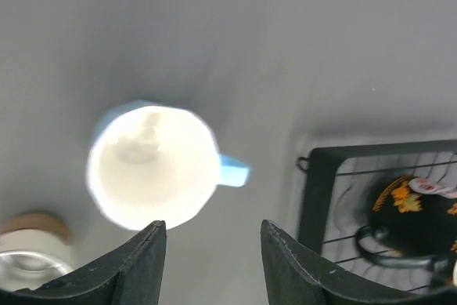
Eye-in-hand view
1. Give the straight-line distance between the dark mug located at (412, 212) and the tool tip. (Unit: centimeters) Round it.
31 cm.
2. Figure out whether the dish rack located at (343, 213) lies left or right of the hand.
Right.
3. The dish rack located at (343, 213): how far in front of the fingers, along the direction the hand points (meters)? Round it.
0.15 m.
